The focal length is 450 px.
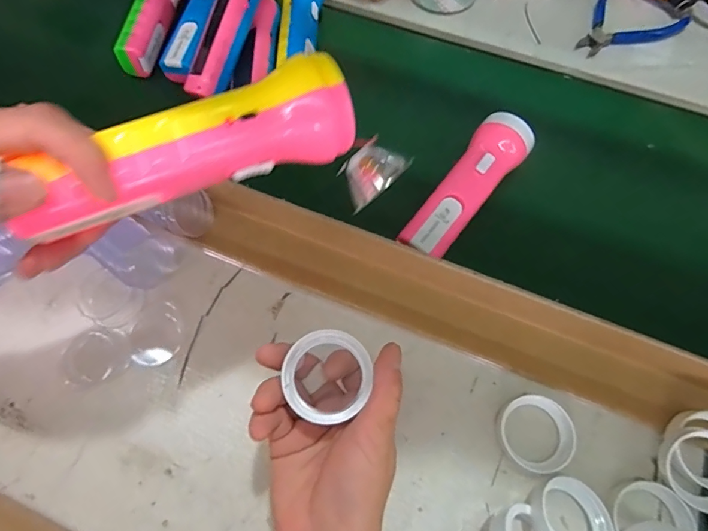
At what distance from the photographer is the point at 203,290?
389 mm

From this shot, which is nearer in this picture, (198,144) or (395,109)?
(198,144)

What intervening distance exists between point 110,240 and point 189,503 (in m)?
0.219

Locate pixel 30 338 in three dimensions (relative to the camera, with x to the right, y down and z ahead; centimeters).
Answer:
(-27.6, 6.2, 37.2)

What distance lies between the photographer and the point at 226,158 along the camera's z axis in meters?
0.206

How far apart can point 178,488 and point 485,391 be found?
0.247m

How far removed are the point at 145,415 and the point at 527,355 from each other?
0.308 metres

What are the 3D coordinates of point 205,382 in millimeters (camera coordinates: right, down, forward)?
(-121, 95, 362)

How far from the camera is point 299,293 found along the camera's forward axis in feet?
1.289

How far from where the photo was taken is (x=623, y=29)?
0.547 meters

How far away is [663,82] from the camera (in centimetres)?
52.1

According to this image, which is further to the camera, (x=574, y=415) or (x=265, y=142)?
(x=574, y=415)

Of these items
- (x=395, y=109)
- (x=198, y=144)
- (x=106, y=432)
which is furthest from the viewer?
(x=395, y=109)

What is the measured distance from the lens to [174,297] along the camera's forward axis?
383 millimetres

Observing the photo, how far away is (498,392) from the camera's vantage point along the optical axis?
365mm

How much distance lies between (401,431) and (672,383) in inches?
8.63

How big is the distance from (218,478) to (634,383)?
0.331 m

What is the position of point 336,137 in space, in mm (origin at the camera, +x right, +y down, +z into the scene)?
(-9, -64, 225)

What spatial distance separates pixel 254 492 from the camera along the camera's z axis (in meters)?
0.334

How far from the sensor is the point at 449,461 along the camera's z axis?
346 mm

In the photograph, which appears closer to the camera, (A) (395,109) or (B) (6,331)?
(B) (6,331)

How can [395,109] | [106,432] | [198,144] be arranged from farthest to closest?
[395,109] > [106,432] > [198,144]

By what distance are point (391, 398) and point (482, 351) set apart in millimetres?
147
